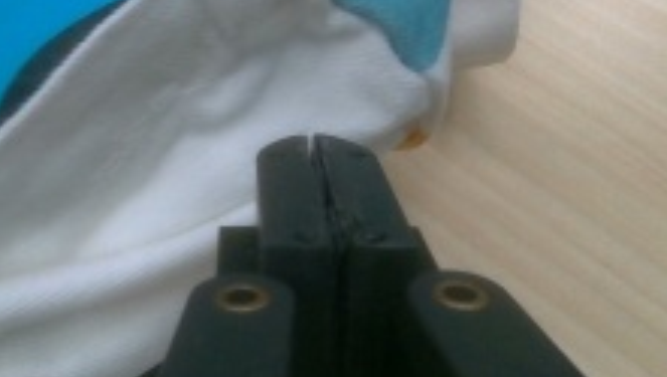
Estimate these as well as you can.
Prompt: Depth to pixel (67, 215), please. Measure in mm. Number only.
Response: 107

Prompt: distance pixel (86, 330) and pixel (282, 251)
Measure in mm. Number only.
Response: 55

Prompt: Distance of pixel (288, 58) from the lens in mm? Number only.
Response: 123

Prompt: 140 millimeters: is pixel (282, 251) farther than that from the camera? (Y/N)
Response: N

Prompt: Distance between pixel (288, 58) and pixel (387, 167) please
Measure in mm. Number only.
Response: 112

